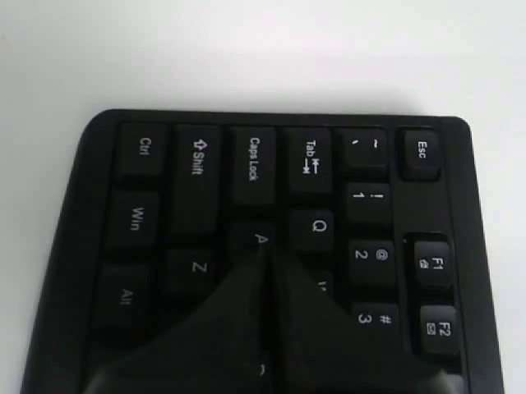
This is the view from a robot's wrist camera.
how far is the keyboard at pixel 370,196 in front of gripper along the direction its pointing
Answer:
Projected onto the approach axis, the distance from the fingertips to the keyboard at pixel 370,196 comes to 2.3 cm.
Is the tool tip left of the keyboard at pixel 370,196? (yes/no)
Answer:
Yes.
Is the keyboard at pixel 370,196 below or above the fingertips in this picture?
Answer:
The keyboard at pixel 370,196 appears above the fingertips in the picture.
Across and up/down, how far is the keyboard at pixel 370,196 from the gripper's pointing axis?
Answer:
In the gripper's own frame, pointing the fingers straight at the keyboard at pixel 370,196 calls for a shift of 3.4 cm to the right and 2.1 cm up.
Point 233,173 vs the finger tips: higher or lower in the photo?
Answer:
In the photo, point 233,173 appears higher than the finger tips.
